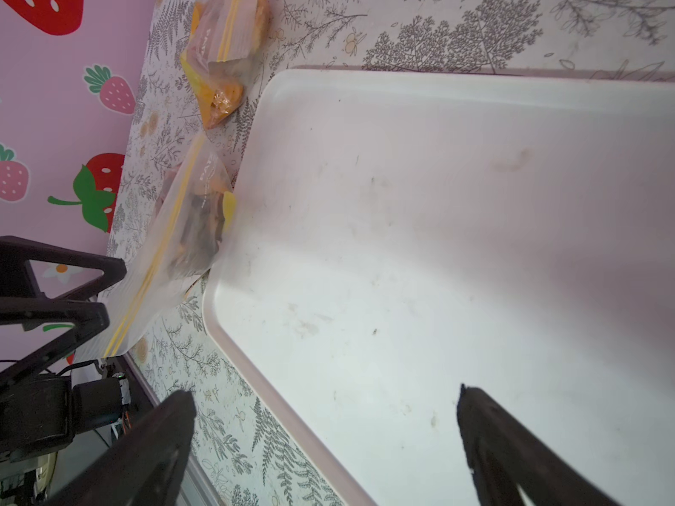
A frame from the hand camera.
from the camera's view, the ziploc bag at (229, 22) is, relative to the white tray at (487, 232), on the left.
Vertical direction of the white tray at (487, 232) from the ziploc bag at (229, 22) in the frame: down
